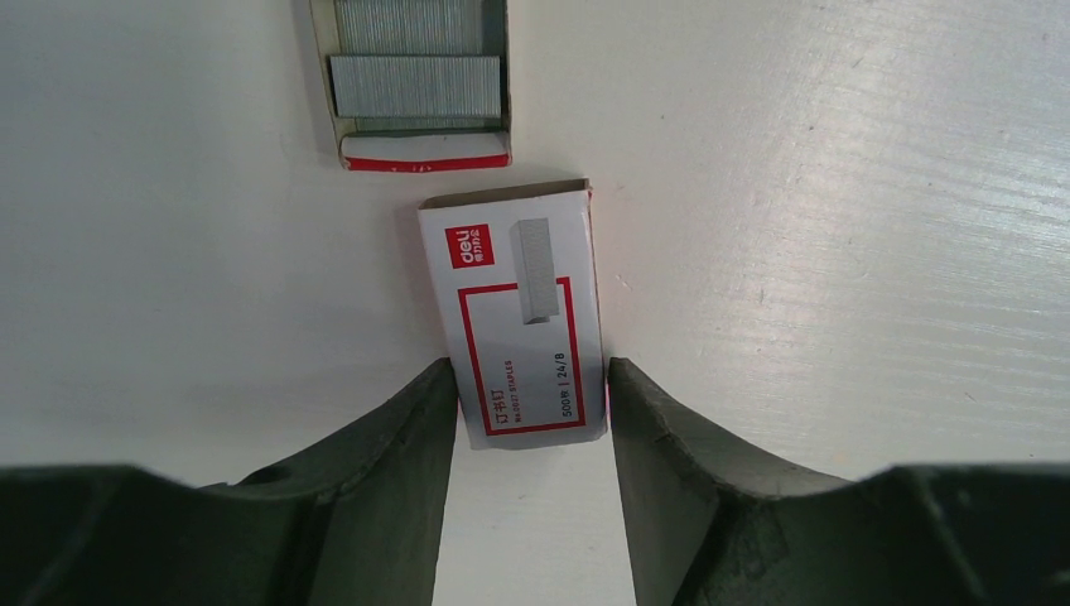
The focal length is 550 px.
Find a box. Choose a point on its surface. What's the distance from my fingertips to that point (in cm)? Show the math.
Where the fingertips would meet: at (531, 371), depth ≈ 14.9 cm
Box: at (506, 236), depth ≈ 12.4 cm
Ahead = object depth - fingertip depth = 12.4 - 14.9 = -2.5 cm
Right of the fingertips ≈ -0.5 cm
Down from the fingertips ≈ -3.3 cm
Total distance = √(ahead² + right² + down²) = √((-2.5)² + (-0.5)² + (-3.3)²) = 4.2 cm
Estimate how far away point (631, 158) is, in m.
0.129
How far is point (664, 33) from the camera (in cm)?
11.8
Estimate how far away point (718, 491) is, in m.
0.060
